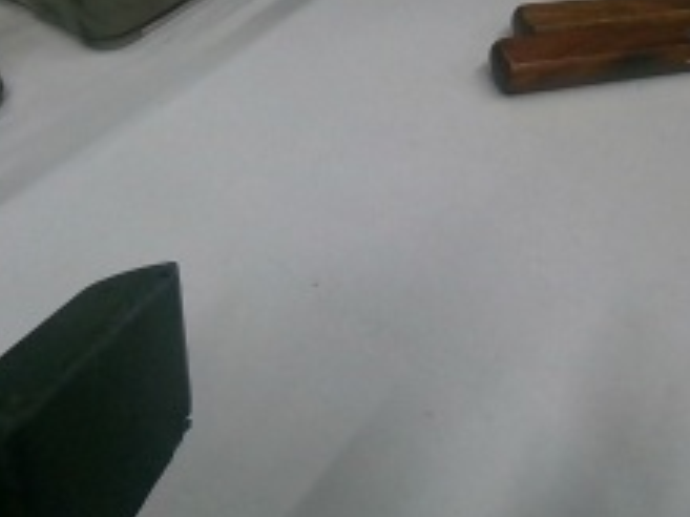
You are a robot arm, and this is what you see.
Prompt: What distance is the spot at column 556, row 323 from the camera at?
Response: 146 millimetres

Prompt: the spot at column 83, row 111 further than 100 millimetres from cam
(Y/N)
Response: Y

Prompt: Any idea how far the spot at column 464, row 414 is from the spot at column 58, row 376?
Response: 85 millimetres

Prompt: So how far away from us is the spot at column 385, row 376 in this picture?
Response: 139 millimetres

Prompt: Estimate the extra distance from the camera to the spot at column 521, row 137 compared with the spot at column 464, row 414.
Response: 49 millimetres

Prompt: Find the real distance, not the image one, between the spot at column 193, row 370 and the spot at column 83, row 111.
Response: 91 millimetres

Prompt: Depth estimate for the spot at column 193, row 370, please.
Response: 142 millimetres

